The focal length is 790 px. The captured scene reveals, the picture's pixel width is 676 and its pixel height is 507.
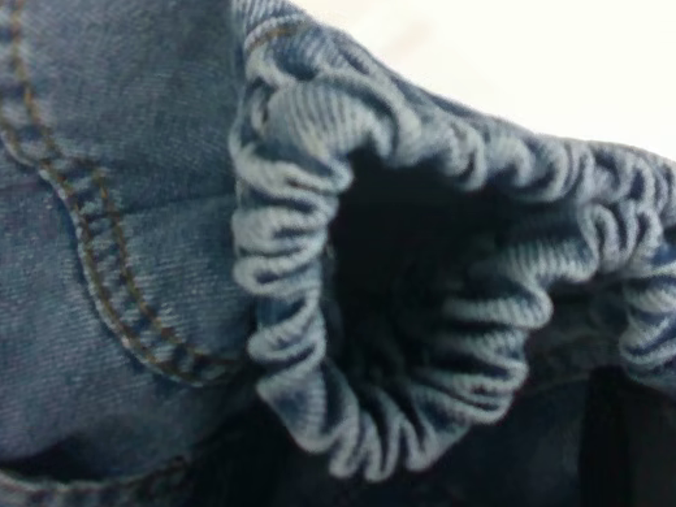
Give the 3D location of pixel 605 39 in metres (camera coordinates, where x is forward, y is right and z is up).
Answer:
(0.489, 0.165, 0.133)

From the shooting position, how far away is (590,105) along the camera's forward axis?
468mm

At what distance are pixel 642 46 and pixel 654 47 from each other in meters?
0.01

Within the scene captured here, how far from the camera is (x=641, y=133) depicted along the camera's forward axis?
48.2cm

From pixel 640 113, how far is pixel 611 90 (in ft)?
0.08

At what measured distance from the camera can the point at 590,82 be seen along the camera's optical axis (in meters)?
0.47

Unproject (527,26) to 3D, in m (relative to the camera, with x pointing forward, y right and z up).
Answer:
(0.462, 0.111, 0.133)

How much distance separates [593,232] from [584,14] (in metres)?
0.43

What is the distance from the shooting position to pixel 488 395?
106 millimetres

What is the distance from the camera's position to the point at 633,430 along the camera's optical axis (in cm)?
10.3

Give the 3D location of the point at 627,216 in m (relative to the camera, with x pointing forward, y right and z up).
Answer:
(0.100, 0.037, 0.005)

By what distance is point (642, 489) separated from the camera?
0.09 meters

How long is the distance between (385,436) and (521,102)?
368 millimetres

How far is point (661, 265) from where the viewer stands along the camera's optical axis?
102mm

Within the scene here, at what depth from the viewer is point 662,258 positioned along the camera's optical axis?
0.10 m

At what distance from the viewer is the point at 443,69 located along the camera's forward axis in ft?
1.39
